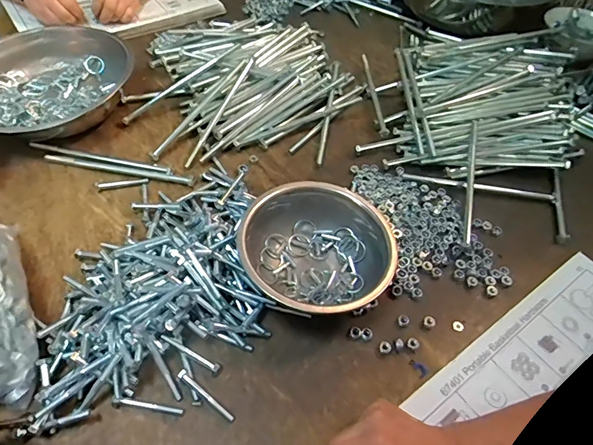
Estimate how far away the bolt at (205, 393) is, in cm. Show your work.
Endpoints: (179, 371), (232, 422)
Actual size ≈ 7.2 cm
Size in pixels = √((232 − 179)² + (422 − 371)²) = 74 px
Focal length ≈ 410 px
Distance from the camera = focal length × actual size / size in pixels = 410 × 7.2 / 74 = 39.9 cm
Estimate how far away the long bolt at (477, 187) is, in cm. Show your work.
Endpoints: (400, 175), (555, 198)
Actual size ≈ 23.2 cm
Size in pixels = √((555 − 400)² + (198 − 175)²) = 157 px
Distance from the camera = focal length × actual size / size in pixels = 410 × 23.2 / 157 = 60.6 cm
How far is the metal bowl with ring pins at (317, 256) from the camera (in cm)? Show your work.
Endpoints: (237, 249), (398, 249)
Actual size ≈ 18.9 cm
Size in pixels = 398 − 237 = 161 px
Distance from the camera = focal length × actual size / size in pixels = 410 × 18.9 / 161 = 48.1 cm
